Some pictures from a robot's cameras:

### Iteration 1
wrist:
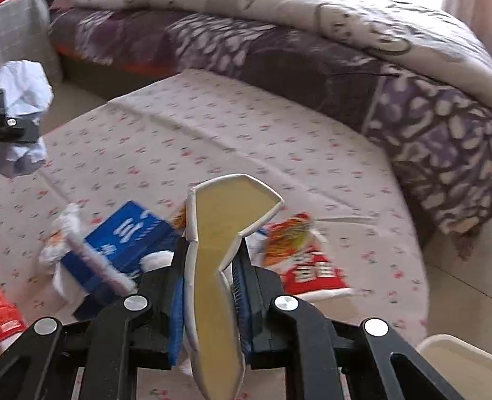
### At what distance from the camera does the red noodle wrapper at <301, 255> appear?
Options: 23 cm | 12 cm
23 cm

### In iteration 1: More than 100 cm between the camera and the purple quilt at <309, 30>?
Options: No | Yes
No

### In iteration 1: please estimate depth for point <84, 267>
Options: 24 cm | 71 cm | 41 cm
24 cm


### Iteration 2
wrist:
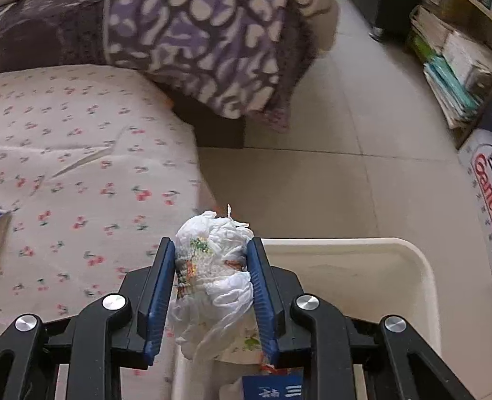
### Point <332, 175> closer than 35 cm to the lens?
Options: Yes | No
No

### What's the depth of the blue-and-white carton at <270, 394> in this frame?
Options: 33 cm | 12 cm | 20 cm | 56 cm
33 cm

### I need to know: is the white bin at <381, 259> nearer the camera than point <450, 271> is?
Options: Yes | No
Yes

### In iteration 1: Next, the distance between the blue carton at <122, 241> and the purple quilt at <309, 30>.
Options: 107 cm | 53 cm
53 cm

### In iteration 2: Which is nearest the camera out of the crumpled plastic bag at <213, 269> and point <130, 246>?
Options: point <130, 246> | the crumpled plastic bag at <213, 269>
the crumpled plastic bag at <213, 269>

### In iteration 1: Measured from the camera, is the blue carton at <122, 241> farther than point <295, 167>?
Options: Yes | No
No

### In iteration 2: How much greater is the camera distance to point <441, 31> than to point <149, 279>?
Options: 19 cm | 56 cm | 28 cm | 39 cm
56 cm

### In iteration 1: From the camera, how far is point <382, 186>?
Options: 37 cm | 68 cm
37 cm

